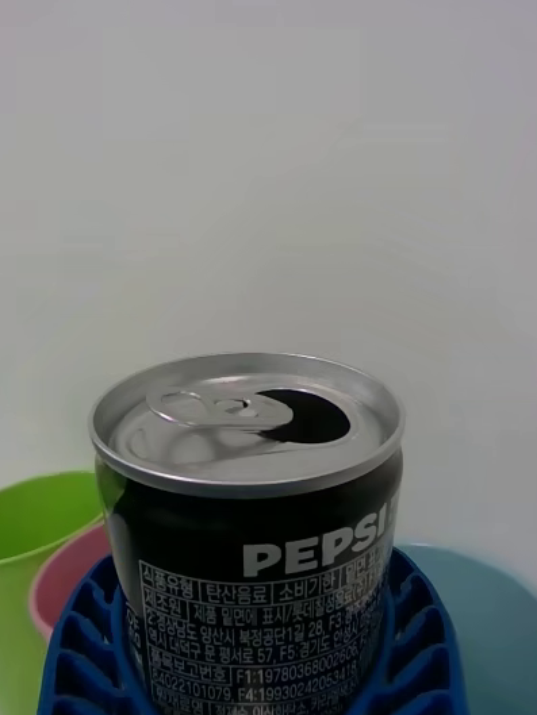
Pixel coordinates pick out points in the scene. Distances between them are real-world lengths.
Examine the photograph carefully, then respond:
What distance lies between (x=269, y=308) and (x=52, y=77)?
0.881 feet

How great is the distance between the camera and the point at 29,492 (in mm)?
522

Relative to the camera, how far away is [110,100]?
1.337 feet

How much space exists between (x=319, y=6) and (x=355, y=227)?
0.449ft

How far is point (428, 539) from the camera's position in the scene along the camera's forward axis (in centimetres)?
35.7

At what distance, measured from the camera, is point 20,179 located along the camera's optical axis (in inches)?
18.66

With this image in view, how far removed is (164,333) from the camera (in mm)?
427

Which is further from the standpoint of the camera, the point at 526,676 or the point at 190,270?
the point at 190,270

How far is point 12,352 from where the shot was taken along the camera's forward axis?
0.551 meters

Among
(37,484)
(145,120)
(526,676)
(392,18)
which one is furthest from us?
(37,484)

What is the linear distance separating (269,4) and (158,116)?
10.4 centimetres

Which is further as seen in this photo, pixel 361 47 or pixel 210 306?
pixel 210 306

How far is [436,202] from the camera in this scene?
0.320 meters

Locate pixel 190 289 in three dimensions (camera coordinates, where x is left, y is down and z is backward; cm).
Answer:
(5.9, -5.1, -40.3)

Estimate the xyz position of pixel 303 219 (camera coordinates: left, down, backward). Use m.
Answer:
(-0.023, -0.090, -0.354)

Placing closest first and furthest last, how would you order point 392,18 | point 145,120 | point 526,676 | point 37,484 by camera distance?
point 526,676, point 392,18, point 145,120, point 37,484

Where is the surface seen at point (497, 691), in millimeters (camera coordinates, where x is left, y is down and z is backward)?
(-122, 178, -277)

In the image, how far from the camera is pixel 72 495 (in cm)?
52.3

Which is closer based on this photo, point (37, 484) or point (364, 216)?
point (364, 216)

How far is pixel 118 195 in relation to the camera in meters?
0.417

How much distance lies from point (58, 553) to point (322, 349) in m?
0.244

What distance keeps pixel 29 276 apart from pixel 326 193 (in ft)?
1.019

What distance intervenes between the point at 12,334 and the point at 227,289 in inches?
11.12
